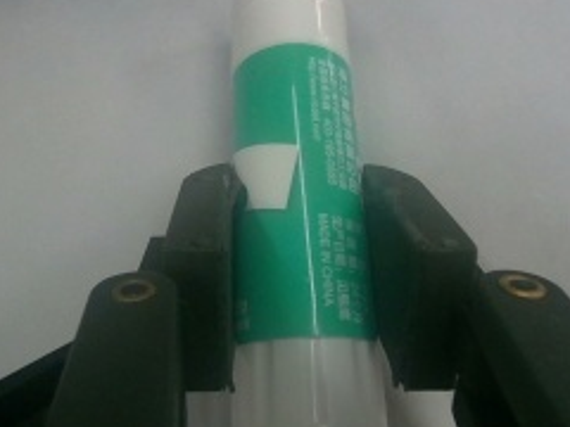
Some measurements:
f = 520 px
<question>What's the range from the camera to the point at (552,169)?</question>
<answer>12.0 centimeters</answer>
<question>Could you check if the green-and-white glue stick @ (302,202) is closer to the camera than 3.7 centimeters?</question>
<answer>no</answer>
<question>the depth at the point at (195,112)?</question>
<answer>12.0 centimeters</answer>
